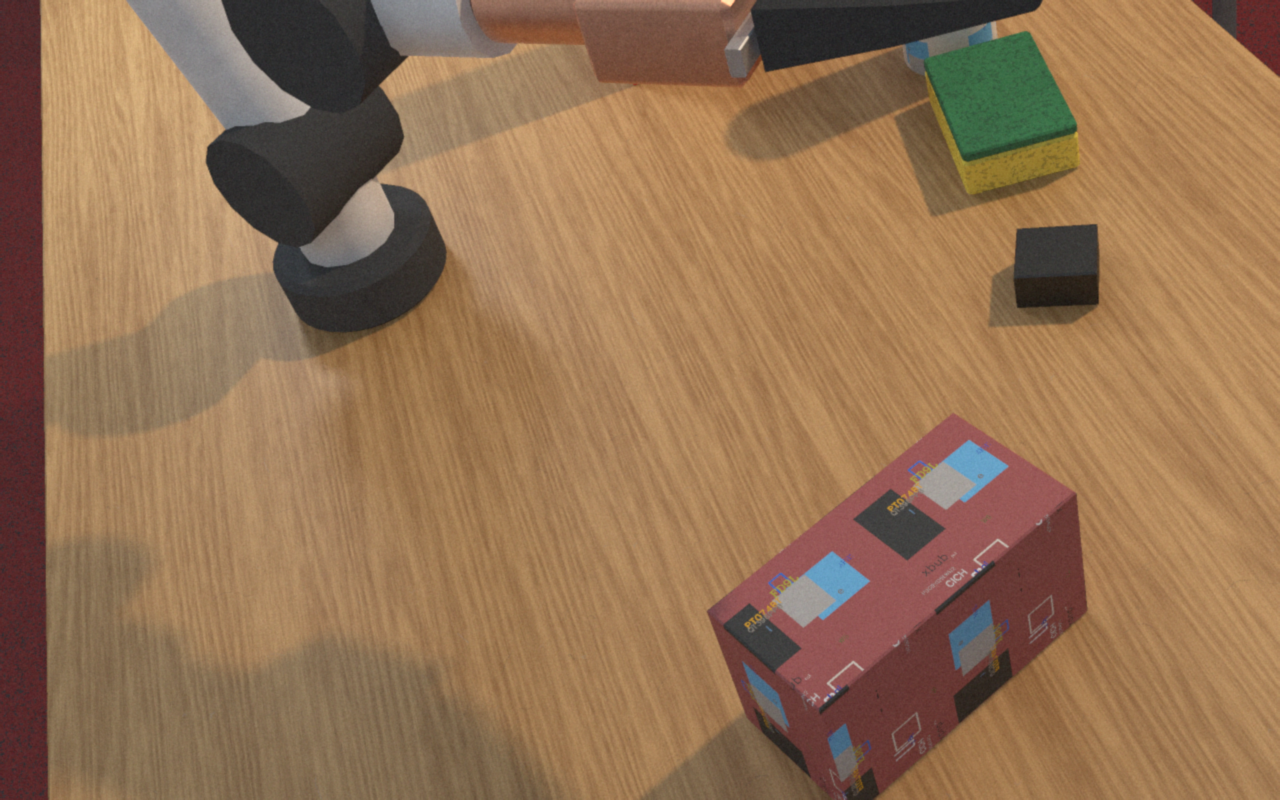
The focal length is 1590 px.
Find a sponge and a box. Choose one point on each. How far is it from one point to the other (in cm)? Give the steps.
Sponge: at (1001, 113), depth ~ 82.4 cm
Box: at (904, 608), depth ~ 57.2 cm
Gap across the image ~ 24.1 cm
Depth gap = 82.4 - 57.2 = 25.2 cm
Straight-line distance = sqrt(gap across the image**2 + depth gap**2) = sqrt(24.1**2 + 25.2**2) = 34.9 cm
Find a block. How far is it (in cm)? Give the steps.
Pixel: (1057, 266)
Edges: (1014, 267), (1098, 264)
Apparent span = sqrt((1098 - 1014)**2 + (267 - 264)**2) = 84 px
Physical span ~ 3.8 cm
Distance from the camera = focal length * physical span / apparent span = 1590 * 3.8 / 84 = 71.9 cm
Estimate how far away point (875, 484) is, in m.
0.615
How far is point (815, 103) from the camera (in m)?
0.919
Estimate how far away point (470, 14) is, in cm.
60.3
